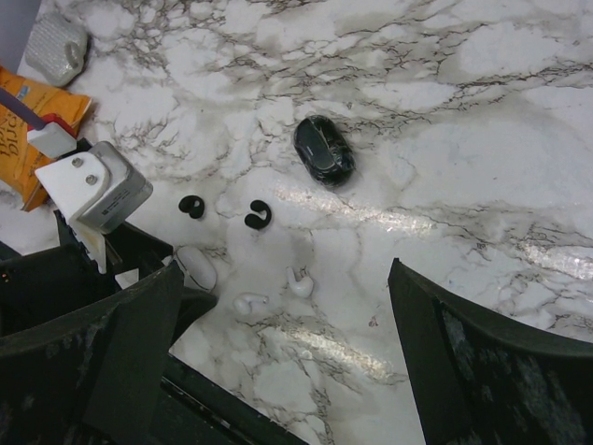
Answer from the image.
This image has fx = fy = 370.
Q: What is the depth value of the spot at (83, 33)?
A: Roughly 20.2 in
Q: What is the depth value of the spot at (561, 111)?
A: Roughly 9.7 in
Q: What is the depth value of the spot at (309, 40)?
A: Roughly 13.9 in
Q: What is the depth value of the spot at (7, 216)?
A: Roughly 21.5 in
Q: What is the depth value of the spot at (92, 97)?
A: Roughly 19.6 in
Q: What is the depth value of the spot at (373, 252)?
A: Roughly 11.4 in
